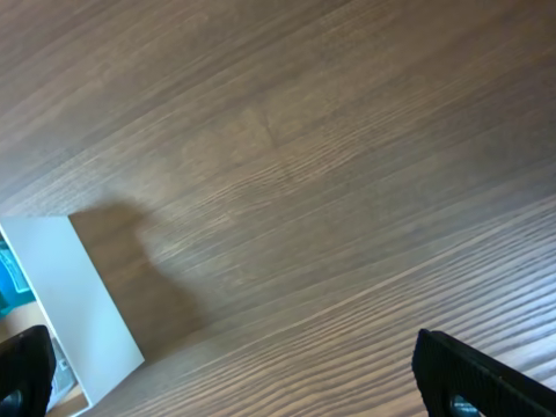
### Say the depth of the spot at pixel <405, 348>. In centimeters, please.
37.7 centimeters

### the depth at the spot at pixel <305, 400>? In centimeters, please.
38.4 centimeters

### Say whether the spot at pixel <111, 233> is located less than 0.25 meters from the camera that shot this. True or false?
false

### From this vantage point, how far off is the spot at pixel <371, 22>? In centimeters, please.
38.1 centimeters

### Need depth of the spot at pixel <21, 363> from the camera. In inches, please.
2.9 inches

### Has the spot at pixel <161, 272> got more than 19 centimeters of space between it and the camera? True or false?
true

